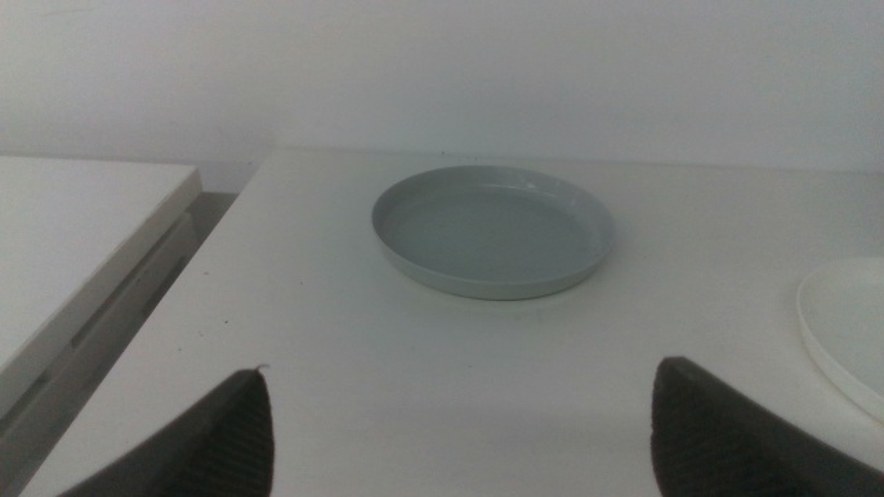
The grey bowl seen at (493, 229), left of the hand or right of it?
right
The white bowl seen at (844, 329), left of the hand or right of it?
right
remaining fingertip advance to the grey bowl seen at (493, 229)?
357 mm
